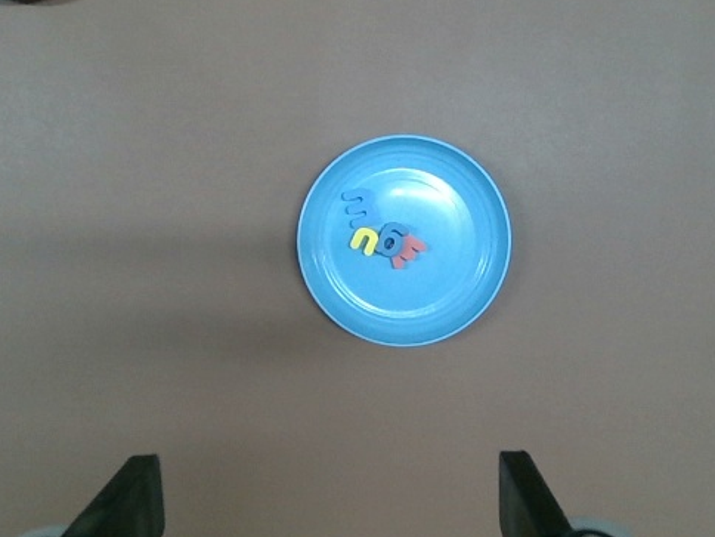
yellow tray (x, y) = not in this picture
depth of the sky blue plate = 0.55 m
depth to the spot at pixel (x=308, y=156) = 0.54 m
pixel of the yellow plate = not visible
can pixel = can't see any can
